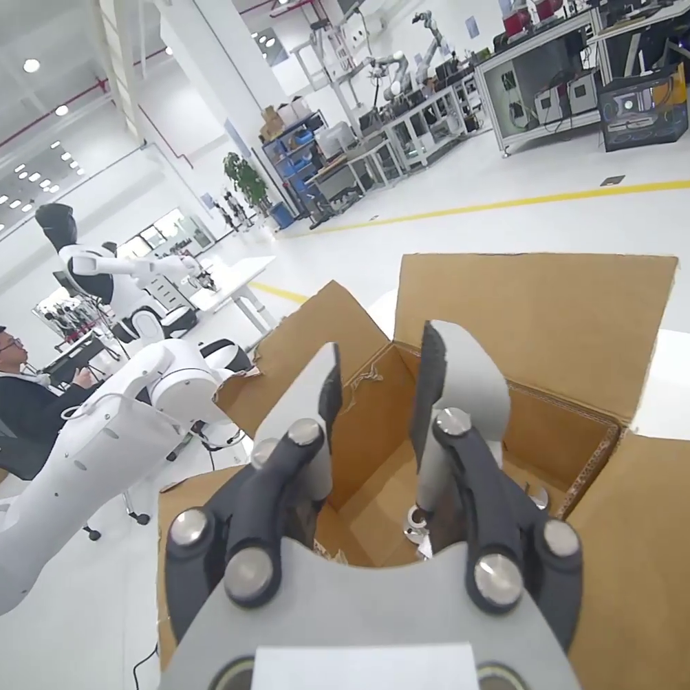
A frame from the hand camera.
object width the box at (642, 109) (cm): 51.5
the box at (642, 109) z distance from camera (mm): 2014
